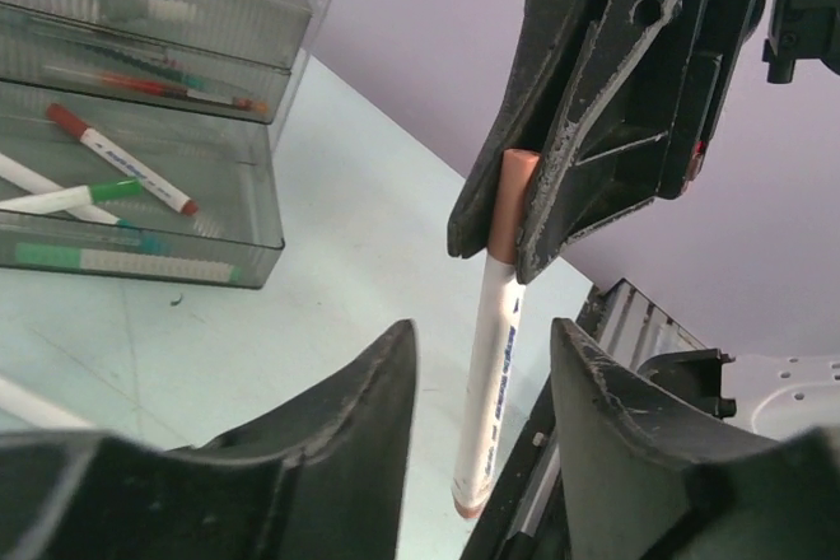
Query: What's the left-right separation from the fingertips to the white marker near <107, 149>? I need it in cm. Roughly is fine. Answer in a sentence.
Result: Laterally, the white marker near <107, 149> lies away from the gripper tips by 27 cm to the left.
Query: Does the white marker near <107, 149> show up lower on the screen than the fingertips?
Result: No.
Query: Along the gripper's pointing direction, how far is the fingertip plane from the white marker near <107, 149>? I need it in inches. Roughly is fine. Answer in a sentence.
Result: Along the tool axis, the white marker near <107, 149> sits beyond the tool tip by 9 in.
